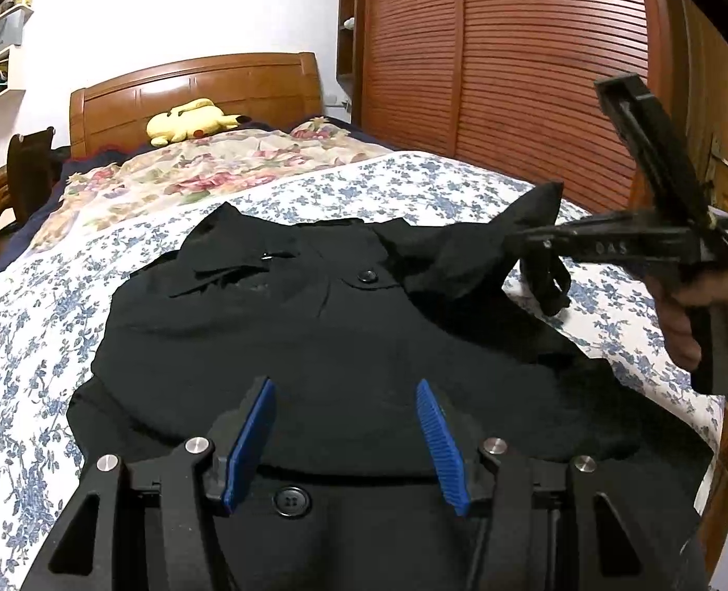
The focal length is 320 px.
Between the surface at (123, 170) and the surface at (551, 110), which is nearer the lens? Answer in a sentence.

Between the surface at (551, 110) and the surface at (123, 170), the one closer to the camera is the surface at (551, 110).

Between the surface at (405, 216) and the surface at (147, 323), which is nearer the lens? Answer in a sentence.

Between the surface at (147, 323) and the surface at (405, 216), the one closer to the camera is the surface at (147, 323).

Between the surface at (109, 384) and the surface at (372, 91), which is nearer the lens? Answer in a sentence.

Between the surface at (372, 91) and the surface at (109, 384), the one closer to the camera is the surface at (109, 384).

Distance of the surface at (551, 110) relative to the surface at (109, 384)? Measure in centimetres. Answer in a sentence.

distance from the surface at (109, 384) to the surface at (551, 110) is roughly 103.2 centimetres

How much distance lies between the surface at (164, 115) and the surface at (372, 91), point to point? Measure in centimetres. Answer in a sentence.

Measured in 3D, the distance from the surface at (164, 115) to the surface at (372, 91) is 100.3 centimetres.

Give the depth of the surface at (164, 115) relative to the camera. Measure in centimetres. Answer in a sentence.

The distance between the lens and the surface at (164, 115) is 114.0 centimetres.

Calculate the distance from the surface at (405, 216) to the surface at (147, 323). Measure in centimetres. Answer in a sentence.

The 3D distance between the surface at (405, 216) and the surface at (147, 323) comes to 44.6 centimetres.

